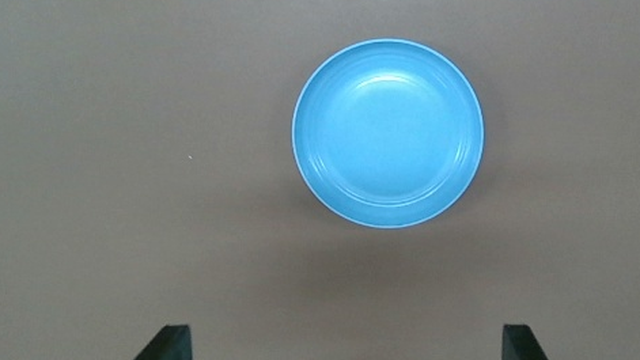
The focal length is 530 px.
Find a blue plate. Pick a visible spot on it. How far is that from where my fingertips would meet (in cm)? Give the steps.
Where the fingertips would meet: at (348, 336), depth ≈ 16.4 cm
Blue plate: at (387, 121), depth ≈ 55.6 cm
Ahead = object depth - fingertip depth = 55.6 - 16.4 = 39.2 cm
Right of the fingertips ≈ 1.7 cm
Down from the fingertips ≈ -7.9 cm
Straight-line distance = √(ahead² + right² + down²) = √(39.2² + 1.7² + (-7.9)²) = 40.0 cm
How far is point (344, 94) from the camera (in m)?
0.55
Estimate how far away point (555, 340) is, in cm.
60.0
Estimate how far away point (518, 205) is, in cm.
57.8
